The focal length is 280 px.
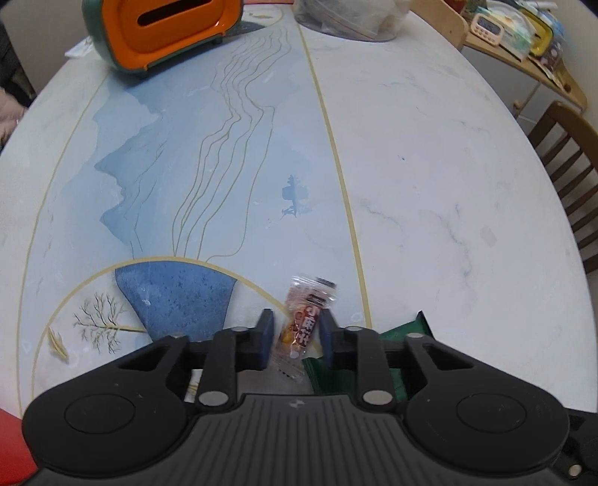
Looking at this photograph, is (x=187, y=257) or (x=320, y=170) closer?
(x=187, y=257)

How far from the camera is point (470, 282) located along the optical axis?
0.19m

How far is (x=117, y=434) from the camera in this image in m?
0.04

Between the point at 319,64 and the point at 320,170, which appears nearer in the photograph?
the point at 320,170

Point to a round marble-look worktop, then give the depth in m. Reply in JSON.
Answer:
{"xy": [429, 168], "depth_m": 0.231}

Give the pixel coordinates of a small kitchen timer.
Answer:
(486, 24)

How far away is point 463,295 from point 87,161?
14.19 inches

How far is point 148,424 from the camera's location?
1.77 inches

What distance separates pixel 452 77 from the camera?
318mm

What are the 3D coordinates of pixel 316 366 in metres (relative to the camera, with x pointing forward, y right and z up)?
(0.153, 0.012, -0.068)

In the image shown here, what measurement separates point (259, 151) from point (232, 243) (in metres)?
0.09

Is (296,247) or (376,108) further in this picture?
(376,108)

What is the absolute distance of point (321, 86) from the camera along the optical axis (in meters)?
0.27

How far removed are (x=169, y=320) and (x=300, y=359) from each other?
0.09 m

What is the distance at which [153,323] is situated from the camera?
0.536 ft

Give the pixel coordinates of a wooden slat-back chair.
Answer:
(568, 164)

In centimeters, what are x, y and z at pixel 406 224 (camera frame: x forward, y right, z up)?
(20.5, 8.5, 1.9)

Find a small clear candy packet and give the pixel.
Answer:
(305, 321)

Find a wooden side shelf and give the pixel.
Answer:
(523, 63)

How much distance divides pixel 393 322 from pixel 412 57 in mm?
395

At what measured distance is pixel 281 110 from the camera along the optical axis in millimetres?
247

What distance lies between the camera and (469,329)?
0.571 feet
